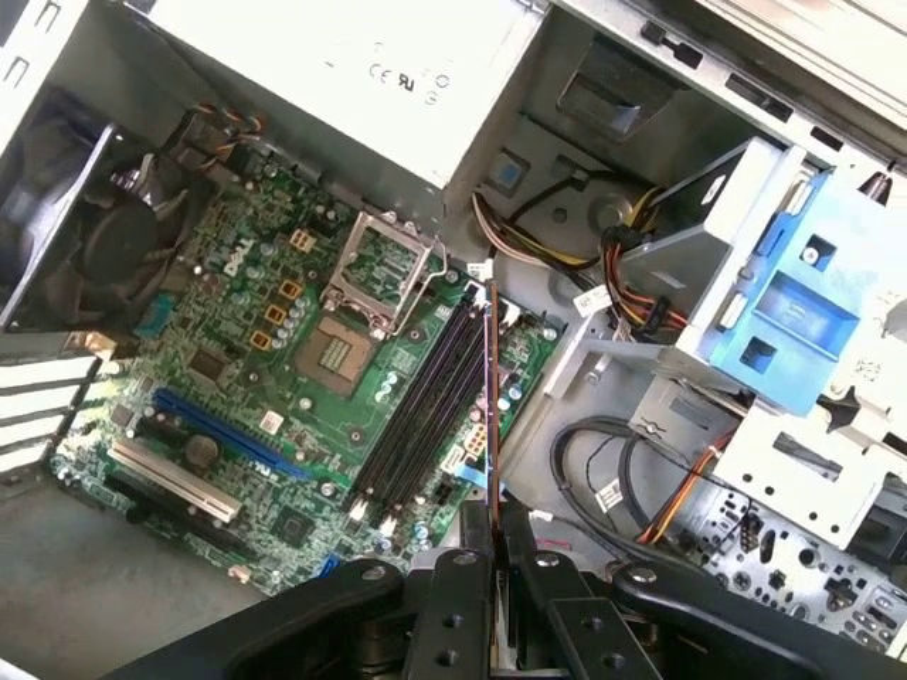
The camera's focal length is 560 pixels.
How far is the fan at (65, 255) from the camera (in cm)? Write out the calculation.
True size ≈ 8.6 cm
Edges: (25, 329), (128, 141)
Size in pixels = √((128 − 25)² + (329 − 141)²) = 214 px
Depth = focal length × true size ÷ size in pixels = 560 × 8.6 ÷ 214 = 22.5 cm
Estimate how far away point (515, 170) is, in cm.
36.1
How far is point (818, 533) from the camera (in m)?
0.215
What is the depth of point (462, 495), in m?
0.360
